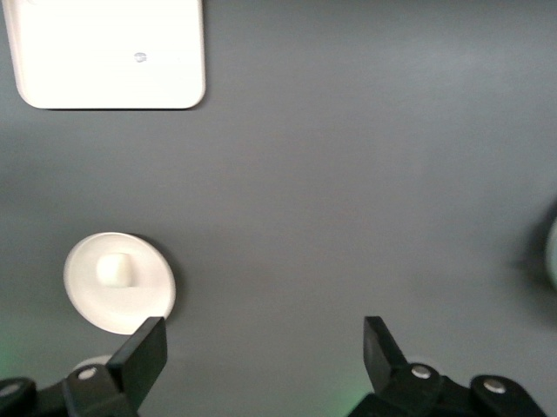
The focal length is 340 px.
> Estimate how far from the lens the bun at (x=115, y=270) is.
About 22.4 in
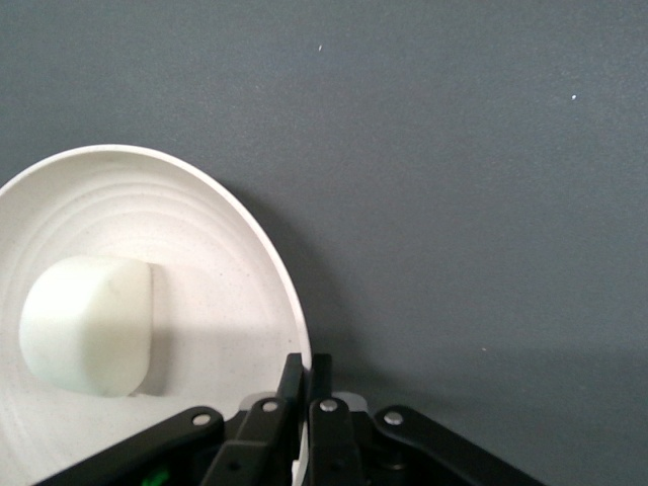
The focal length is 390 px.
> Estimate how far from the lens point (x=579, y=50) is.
About 6.0 in
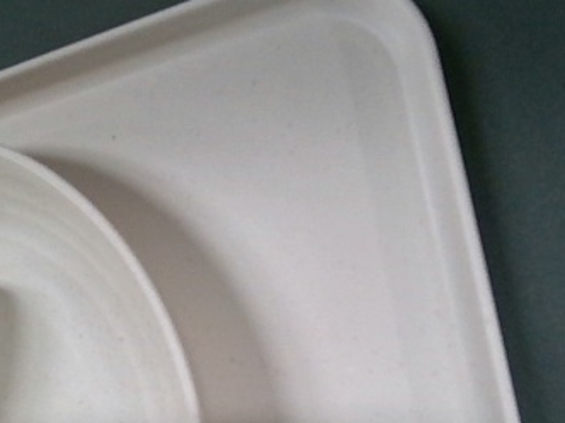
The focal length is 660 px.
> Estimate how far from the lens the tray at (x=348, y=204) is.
About 6.9 in
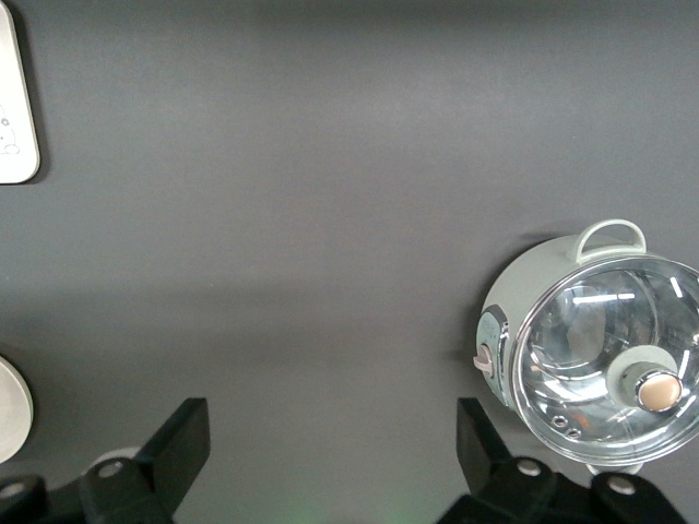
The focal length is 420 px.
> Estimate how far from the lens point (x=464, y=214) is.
About 21.2 in
